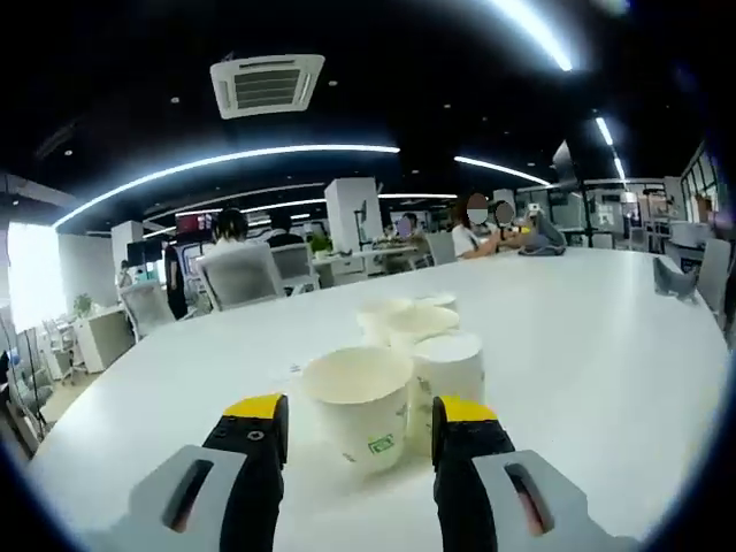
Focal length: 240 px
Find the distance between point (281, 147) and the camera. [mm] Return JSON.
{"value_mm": 2972}
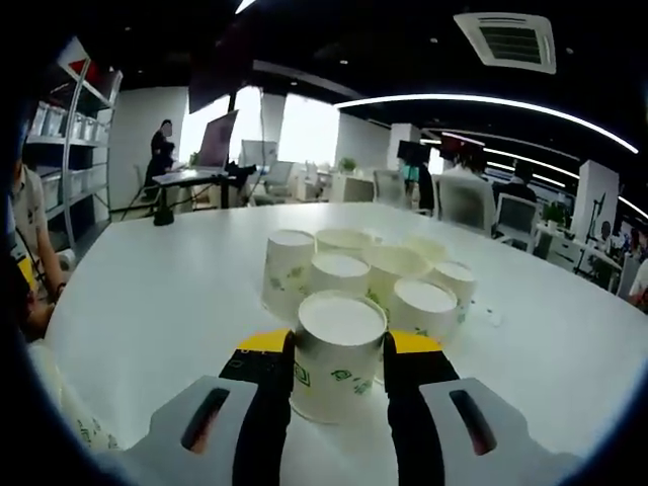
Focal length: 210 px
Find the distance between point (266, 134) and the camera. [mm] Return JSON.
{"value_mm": 4361}
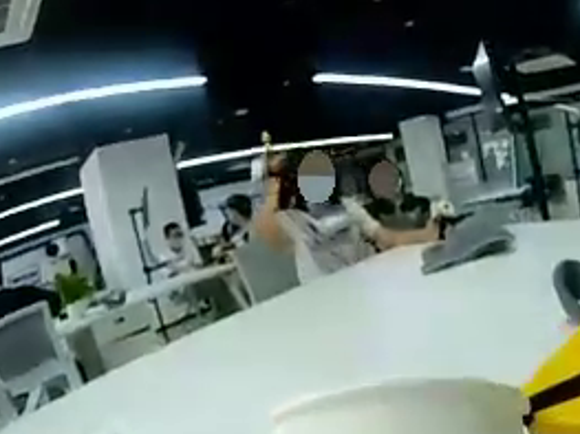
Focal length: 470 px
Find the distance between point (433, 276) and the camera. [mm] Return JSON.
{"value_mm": 1148}
